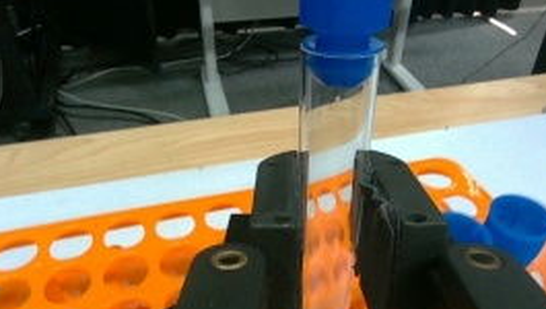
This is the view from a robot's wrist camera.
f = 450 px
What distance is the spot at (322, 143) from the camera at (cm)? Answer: ~7.3 centimetres
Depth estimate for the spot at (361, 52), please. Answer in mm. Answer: ~66 millimetres
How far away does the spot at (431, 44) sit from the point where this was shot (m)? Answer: ~2.050 metres
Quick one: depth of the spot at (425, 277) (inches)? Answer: ~2.9 inches
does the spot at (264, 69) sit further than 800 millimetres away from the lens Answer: Yes
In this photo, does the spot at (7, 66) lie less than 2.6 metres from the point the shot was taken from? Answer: Yes
